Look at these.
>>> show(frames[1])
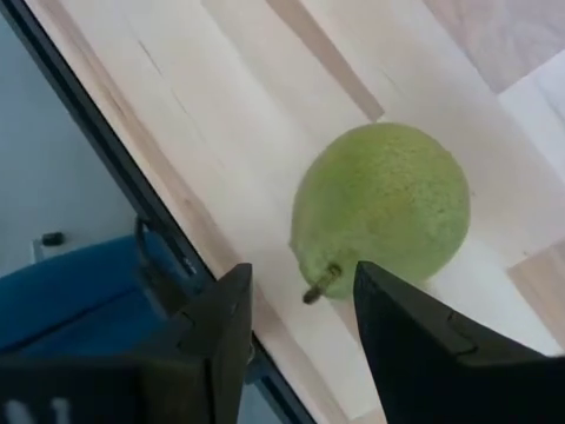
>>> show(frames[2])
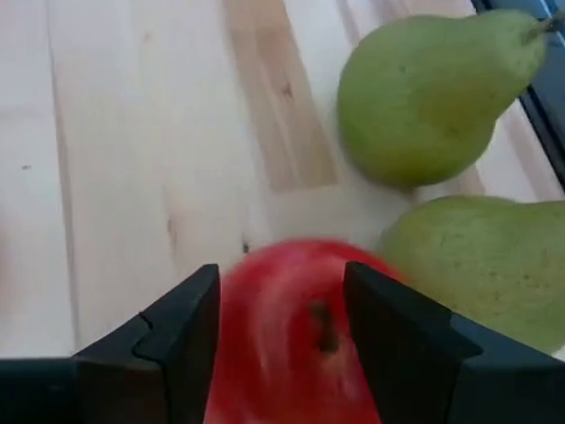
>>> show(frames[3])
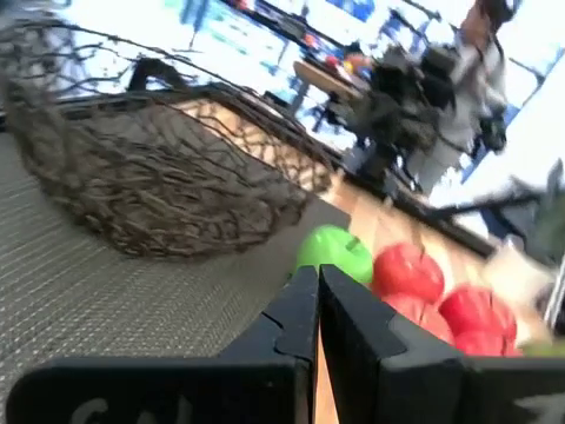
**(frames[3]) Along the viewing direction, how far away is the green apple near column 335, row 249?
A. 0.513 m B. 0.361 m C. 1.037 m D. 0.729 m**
B. 0.361 m

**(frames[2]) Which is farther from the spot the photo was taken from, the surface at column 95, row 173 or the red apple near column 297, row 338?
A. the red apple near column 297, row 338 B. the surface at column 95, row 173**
B. the surface at column 95, row 173

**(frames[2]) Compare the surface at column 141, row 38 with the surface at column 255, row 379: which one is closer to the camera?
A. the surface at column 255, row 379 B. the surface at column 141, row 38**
A. the surface at column 255, row 379

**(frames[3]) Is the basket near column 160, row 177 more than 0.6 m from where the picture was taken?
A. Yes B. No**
B. No

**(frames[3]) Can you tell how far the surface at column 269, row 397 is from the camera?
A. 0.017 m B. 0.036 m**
B. 0.036 m

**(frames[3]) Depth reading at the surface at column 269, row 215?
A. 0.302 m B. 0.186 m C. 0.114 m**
A. 0.302 m

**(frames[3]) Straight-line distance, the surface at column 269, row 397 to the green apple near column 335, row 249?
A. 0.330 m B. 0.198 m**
A. 0.330 m

